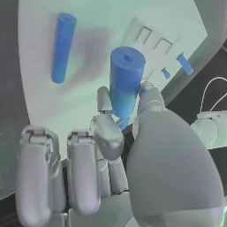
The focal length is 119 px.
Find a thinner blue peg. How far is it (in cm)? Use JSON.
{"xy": [62, 46], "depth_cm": 7.4}
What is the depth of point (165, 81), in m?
0.338
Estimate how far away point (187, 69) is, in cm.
23.3
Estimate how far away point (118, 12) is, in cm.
9.5
